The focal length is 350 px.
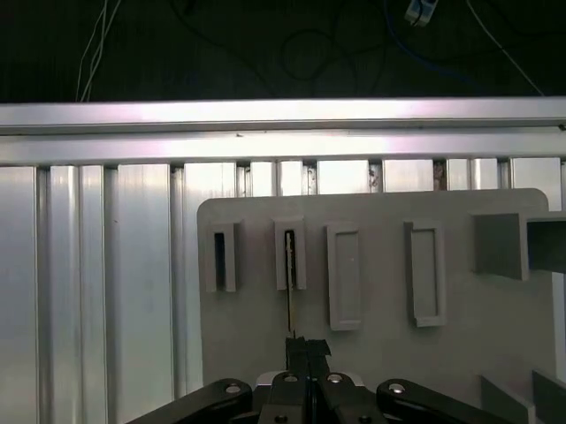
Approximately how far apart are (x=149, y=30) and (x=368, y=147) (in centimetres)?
106.4

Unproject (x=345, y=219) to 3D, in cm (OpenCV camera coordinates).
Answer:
(3.7, 0.1, 20.2)

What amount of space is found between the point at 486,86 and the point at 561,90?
230 millimetres

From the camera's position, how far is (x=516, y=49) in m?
1.054

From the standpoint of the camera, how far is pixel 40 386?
0.205 metres

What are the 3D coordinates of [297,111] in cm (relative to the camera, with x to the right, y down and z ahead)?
(1.0, -6.3, 21.1)

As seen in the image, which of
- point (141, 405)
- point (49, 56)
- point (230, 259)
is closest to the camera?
point (230, 259)

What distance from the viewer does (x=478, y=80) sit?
104.9 cm

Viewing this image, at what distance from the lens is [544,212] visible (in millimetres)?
169

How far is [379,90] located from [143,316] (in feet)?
3.320

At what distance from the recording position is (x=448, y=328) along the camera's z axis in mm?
203

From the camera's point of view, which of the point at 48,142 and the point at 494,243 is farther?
the point at 48,142

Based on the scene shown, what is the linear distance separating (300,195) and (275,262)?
1.62 inches

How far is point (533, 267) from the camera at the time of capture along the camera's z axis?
20.3 centimetres

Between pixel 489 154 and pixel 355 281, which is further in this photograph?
pixel 489 154

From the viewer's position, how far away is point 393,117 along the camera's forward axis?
0.212 m

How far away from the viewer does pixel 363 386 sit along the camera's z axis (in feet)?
0.358

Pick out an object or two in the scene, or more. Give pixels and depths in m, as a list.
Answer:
- table (106, 291): 0.208 m
- holder (380, 372): 0.202 m
